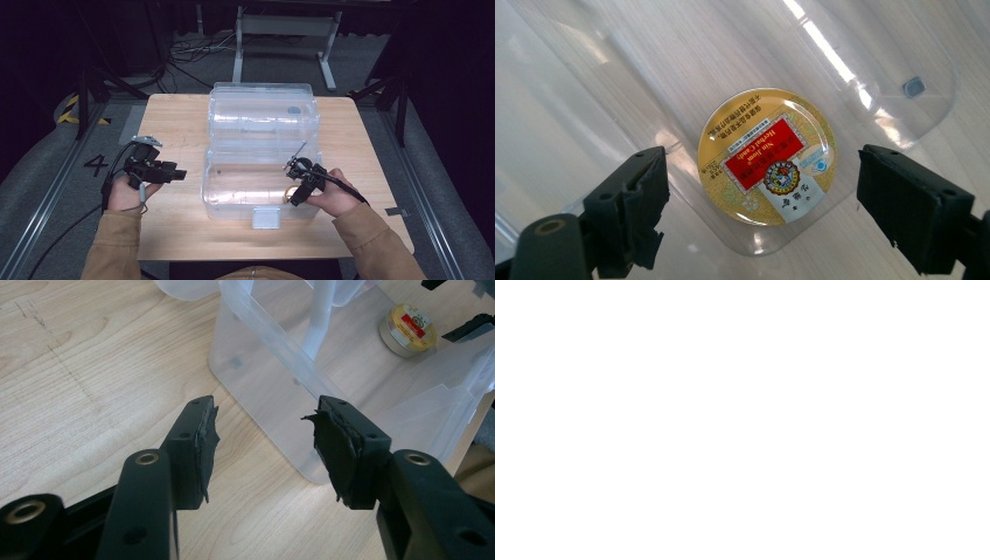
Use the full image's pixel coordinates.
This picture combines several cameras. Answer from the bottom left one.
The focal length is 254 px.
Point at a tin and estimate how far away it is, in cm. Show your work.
Position in the image: (407, 329)
Opposite edges: (388, 313), (425, 350)
Apparent size = √((425 - 388)² + (350 - 313)²) = 52 px
True size ≈ 6.5 cm
Depth = focal length × true size / apparent size = 254 × 6.5 / 52 = 31.8 cm
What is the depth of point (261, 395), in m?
0.210
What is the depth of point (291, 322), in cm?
29.8
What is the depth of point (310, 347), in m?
0.148
